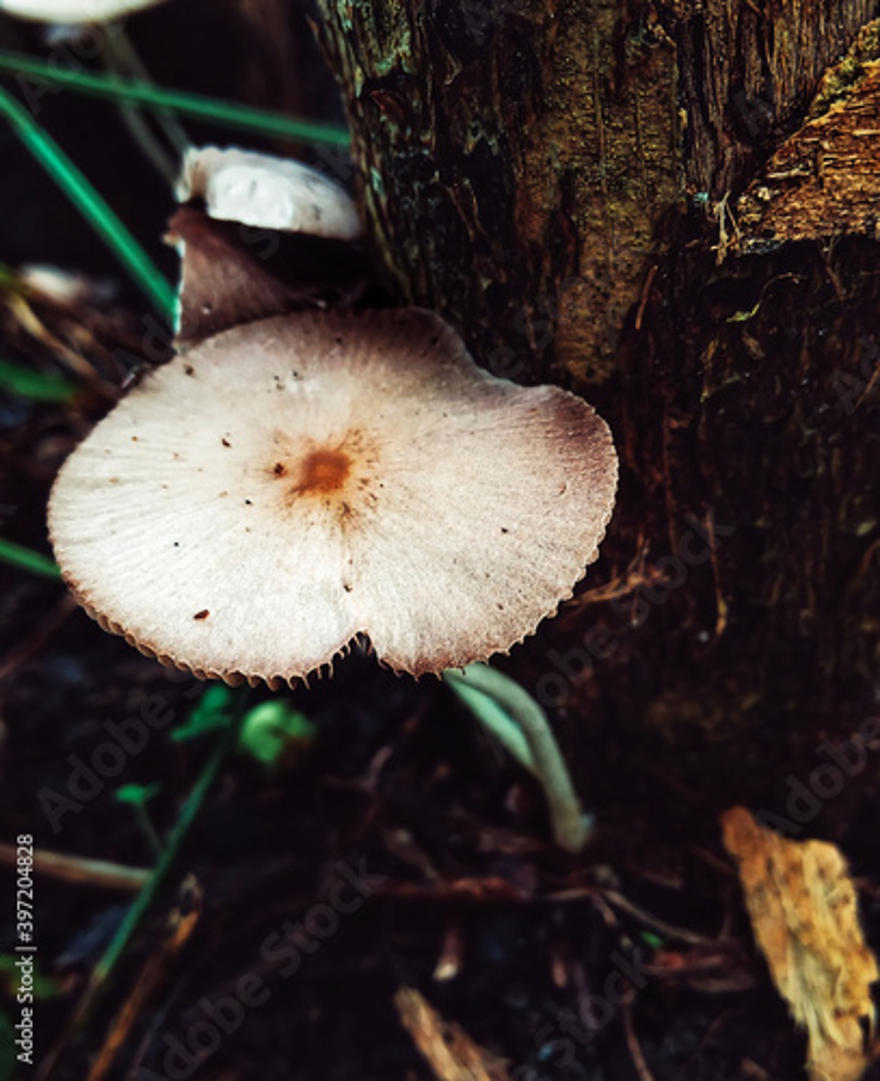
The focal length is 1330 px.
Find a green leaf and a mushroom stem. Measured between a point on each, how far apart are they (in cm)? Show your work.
Green leaf: at (275, 736), depth ≈ 15.1 cm
Mushroom stem: at (526, 742), depth ≈ 13.6 cm
Difference in the image plane ≈ 2.7 cm
Depth difference = 15.1 − 13.6 = 1.5 cm
Total distance = √(difference in the image plane² + depth difference²) = √(2.7² + 1.5²) = 3.1 cm
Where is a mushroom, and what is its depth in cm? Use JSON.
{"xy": [331, 500], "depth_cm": 10.7}
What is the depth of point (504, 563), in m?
0.102
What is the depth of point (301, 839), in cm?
15.0
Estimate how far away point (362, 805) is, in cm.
15.1
